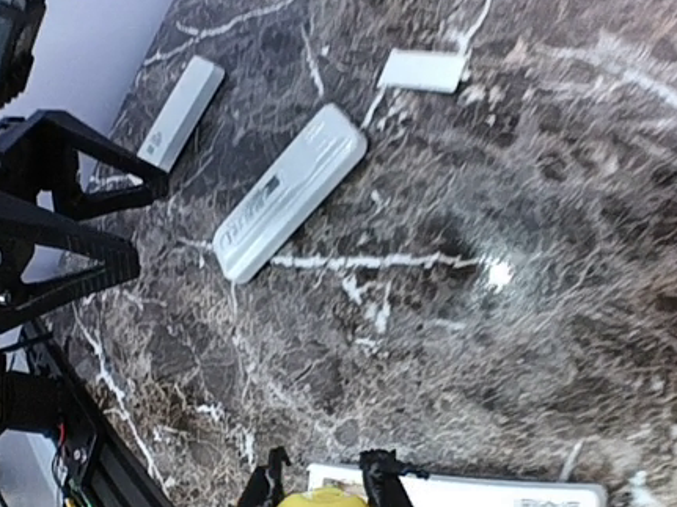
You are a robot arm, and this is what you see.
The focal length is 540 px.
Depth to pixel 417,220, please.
29.2 cm
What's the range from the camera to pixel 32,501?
50.7 cm
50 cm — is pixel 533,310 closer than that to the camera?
yes
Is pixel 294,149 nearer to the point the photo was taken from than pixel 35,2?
no
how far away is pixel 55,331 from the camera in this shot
56.8 cm
